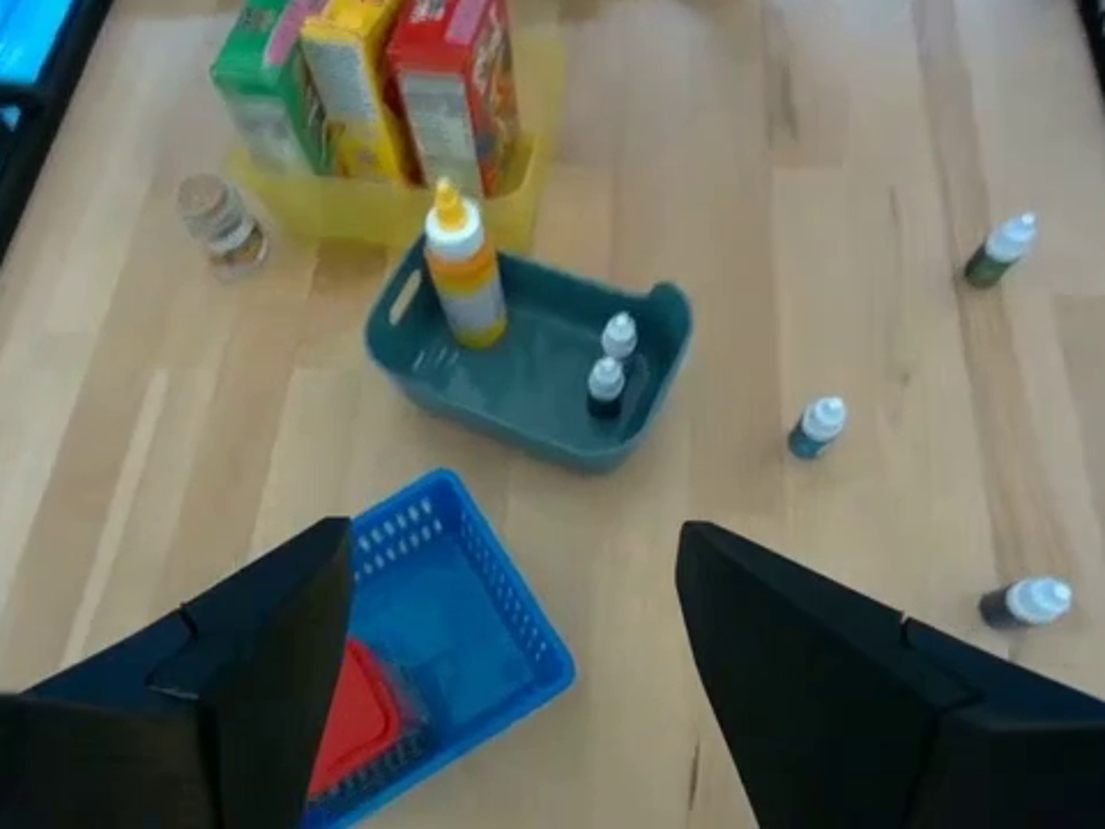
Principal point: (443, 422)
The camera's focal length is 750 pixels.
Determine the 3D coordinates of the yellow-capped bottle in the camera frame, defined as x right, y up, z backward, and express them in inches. (0.4, 3.0, -14.7)
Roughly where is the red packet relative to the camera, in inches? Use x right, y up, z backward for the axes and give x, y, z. (-1.4, -4.6, -11.4)
